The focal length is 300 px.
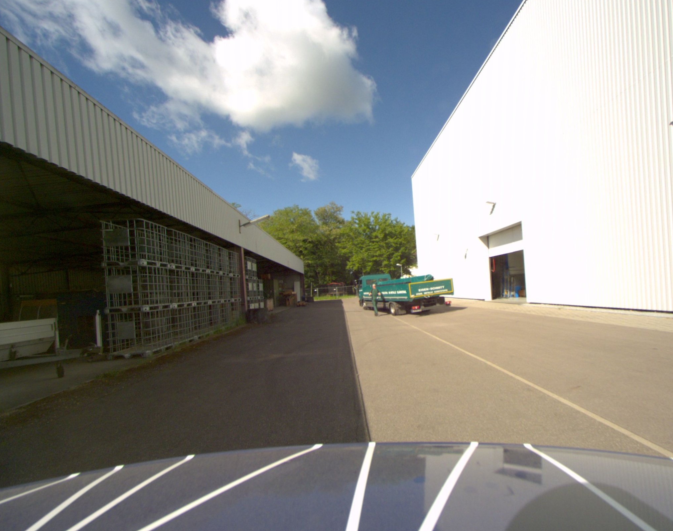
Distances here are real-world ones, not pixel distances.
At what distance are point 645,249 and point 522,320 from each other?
4.22 metres

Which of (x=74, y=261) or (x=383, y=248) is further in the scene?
(x=383, y=248)

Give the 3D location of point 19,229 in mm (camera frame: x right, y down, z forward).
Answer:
(-12920, -1374, 14402)

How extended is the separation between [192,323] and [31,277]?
17.0 m

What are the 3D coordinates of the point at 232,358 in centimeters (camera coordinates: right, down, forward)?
(-267, 246, 815)

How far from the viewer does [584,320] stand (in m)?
9.05

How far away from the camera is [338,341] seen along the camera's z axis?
9656 mm

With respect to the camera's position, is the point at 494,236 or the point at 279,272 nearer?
the point at 494,236

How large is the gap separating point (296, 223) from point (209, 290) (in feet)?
133

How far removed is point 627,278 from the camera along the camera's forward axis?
29.3 feet

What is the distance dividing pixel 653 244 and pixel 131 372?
14.4 m

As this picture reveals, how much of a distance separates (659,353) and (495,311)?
8.73 m

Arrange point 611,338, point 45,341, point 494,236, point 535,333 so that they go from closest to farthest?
point 611,338 → point 45,341 → point 535,333 → point 494,236

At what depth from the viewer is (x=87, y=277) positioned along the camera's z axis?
25.7 m

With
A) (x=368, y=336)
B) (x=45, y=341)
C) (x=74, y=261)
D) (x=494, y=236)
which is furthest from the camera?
(x=74, y=261)

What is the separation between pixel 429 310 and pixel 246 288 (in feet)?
33.0

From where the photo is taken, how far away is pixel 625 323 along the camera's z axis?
25.9 ft

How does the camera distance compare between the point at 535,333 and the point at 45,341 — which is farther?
the point at 535,333

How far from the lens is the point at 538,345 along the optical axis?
6.79 metres

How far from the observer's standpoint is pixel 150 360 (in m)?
7.86

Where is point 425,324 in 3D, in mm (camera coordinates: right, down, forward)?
(3816, 2503, 12247)

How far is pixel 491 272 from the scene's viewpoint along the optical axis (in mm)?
21992

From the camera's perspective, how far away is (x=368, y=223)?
53.0 m
